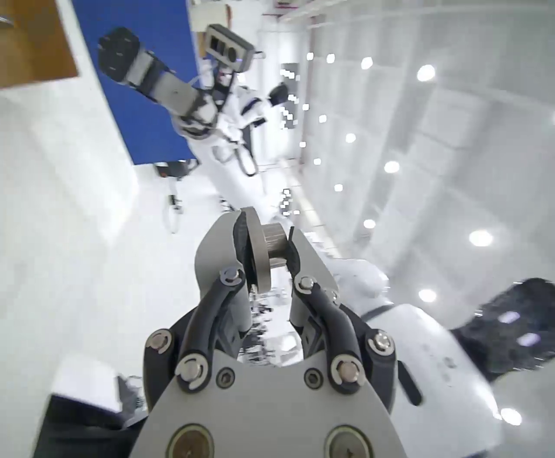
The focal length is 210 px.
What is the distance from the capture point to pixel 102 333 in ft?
3.775

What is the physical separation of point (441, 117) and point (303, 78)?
5056mm

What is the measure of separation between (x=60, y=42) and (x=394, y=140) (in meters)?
5.937

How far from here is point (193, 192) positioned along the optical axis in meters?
3.754

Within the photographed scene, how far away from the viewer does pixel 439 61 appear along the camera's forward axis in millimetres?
3637

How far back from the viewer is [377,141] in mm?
5054

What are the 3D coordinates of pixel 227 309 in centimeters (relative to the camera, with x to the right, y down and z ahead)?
(-1.7, 3.0, 8.3)

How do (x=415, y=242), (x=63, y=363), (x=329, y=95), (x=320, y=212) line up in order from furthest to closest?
(x=320, y=212), (x=329, y=95), (x=415, y=242), (x=63, y=363)

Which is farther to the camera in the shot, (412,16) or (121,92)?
(412,16)

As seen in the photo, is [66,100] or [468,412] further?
[66,100]

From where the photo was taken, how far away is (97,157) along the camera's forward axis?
42.7cm

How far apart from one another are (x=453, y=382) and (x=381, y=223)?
5.853 meters

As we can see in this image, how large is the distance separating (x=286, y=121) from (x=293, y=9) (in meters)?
3.186

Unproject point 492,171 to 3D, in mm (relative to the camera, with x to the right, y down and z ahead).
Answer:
(3829, -1095, 3291)

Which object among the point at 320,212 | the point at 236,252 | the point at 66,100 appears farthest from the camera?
the point at 320,212

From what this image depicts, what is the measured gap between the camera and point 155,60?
0.247m

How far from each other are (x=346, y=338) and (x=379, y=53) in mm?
6696

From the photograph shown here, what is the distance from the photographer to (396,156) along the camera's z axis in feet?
15.918

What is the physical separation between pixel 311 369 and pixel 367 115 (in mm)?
6520

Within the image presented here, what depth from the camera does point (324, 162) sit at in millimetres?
7218

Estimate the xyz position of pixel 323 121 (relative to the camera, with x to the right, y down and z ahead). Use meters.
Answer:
(1.800, -3.804, 6.879)

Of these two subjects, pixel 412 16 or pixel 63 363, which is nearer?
pixel 63 363

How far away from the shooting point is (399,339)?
0.360 meters
